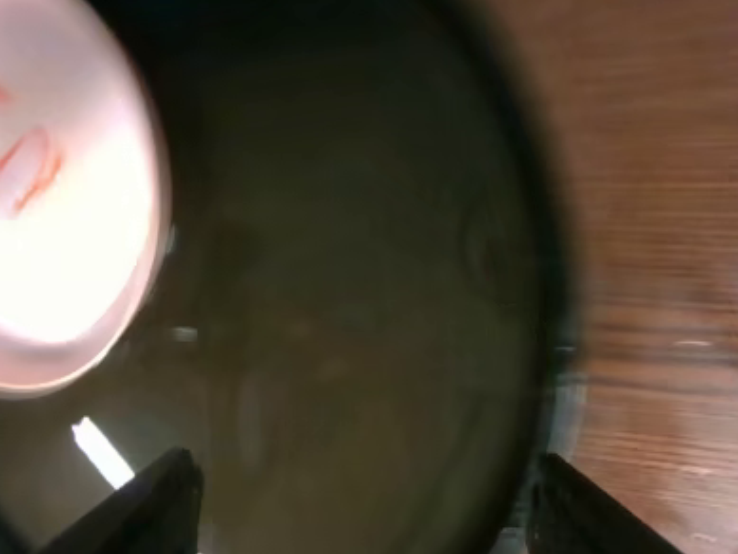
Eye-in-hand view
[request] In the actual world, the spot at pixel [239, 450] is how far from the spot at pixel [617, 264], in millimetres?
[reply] 173 mm.
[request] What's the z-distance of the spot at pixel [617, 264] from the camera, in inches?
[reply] 8.2 in.
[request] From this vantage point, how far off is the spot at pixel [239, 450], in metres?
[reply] 0.271 m.
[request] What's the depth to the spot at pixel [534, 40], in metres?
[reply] 0.205 m.
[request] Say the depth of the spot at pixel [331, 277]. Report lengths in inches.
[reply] 9.6 in.
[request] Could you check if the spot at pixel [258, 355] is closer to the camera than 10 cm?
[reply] No.
